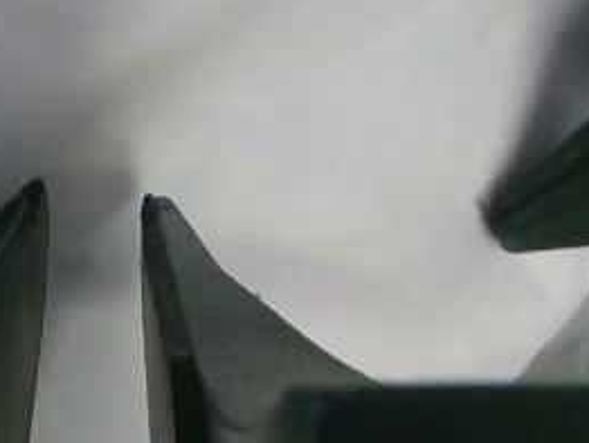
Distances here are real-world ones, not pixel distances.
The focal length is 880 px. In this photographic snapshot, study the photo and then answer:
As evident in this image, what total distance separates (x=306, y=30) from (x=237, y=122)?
0.025m

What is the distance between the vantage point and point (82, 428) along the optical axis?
17.6 cm

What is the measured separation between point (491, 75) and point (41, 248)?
0.126 metres

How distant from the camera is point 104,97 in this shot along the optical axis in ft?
0.497

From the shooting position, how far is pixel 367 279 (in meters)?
0.217

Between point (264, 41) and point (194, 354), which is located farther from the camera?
point (264, 41)

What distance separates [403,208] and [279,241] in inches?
1.48

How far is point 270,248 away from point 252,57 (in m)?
0.043

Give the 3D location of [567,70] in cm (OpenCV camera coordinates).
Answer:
(7.1, -4.0, 24.5)

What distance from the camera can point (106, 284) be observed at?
16.9 cm

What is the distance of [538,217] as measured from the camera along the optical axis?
0.742 ft

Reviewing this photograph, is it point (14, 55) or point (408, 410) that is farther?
point (14, 55)

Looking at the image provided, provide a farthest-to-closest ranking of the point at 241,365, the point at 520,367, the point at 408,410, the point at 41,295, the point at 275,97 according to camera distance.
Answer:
the point at 520,367
the point at 275,97
the point at 41,295
the point at 241,365
the point at 408,410

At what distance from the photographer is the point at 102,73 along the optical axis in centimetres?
14.9

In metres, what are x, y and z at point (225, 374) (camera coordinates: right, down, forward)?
(-0.006, 0.013, 0.078)

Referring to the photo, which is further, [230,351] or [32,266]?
[32,266]

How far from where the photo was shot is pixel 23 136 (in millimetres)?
144

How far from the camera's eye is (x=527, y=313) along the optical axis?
268mm

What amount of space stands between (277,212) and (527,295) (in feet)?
0.336

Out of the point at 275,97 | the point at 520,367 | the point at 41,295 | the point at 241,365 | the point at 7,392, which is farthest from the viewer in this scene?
the point at 520,367

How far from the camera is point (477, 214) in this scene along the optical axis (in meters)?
0.238

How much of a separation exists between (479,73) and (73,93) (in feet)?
0.367

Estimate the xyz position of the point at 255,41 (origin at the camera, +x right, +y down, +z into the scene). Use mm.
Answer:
(-8, -35, 172)
